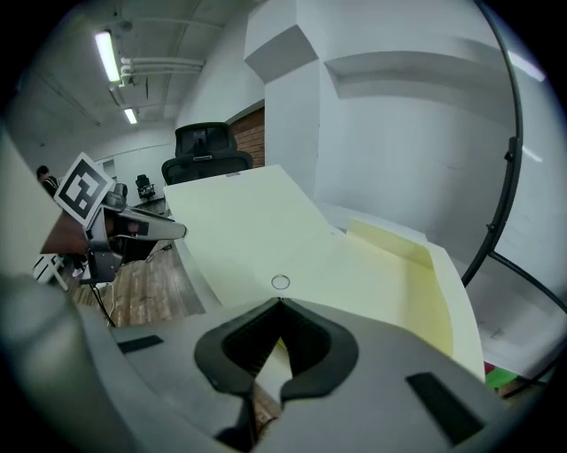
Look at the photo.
The camera sees pixel x=298, y=285 at a depth of 19.1 centimetres.
The Euclidean distance from pixel x=203, y=251 to pixel x=363, y=186 measures 73.3 centimetres.
Looking at pixel x=343, y=145 and pixel x=315, y=265, the camera sits closer to pixel x=315, y=265.
The camera sees pixel x=331, y=234 at a depth of 31.4 centimetres.
Seen from the camera, of pixel x=203, y=251 and pixel x=251, y=109 the further one is pixel x=251, y=109.
